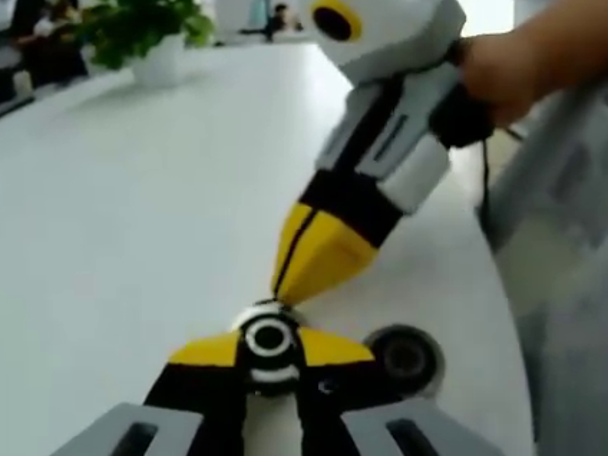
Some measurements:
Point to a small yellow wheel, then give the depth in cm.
Not in the image

So how far is point 377,93 from point 96,32 in cm? Leave out the unit.
71.0

Where in the image do you see a plant, and how far from the camera (in cm)?
134,20, 47.5cm

Distance from camera to point 48,309: does it exceed 7cm? Reply YES or NO.
YES

Do you see a wheel anywhere? Reply YES or NO.
YES

